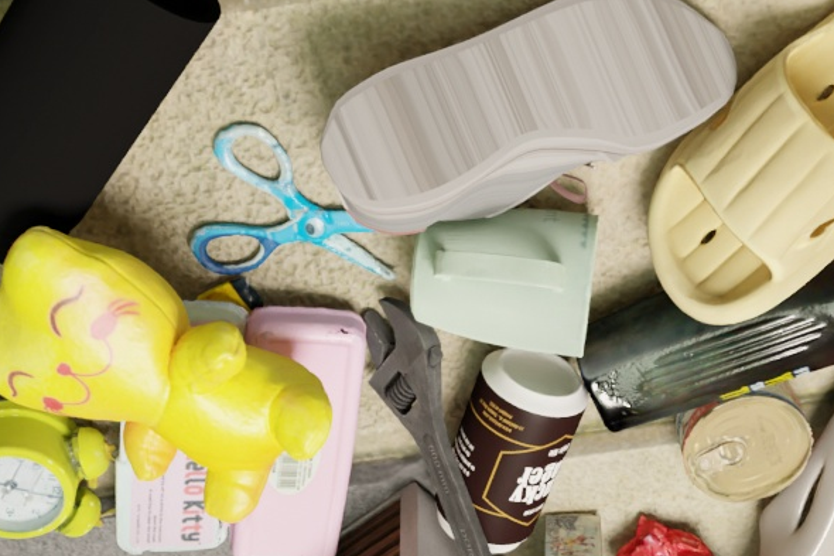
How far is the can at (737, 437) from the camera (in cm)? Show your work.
Edge pixels: (684, 467), (811, 429)
Actual size ≈ 8.9 cm
Size in the image = √((811 − 684)² + (467 − 429)²) = 133 px
Focal length ≈ 1300 px
Distance = focal length × actual size / size in the image = 1300 × 8.9 / 133 = 87.0 cm
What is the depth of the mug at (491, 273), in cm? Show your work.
Edge pixels: (409, 282), (591, 282)
Actual size ≈ 10.6 cm
Size in the image = 591 − 409 = 182 px
Distance = focal length × actual size / size in the image = 1300 × 10.6 / 182 = 75.7 cm
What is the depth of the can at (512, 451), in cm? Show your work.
Edge pixels: (571, 363), (490, 552)
Actual size ≈ 13.5 cm
Size in the image = √((571 − 490)² + (552 − 363)²) = 206 px
Distance = focal length × actual size / size in the image = 1300 × 13.5 / 206 = 85.2 cm
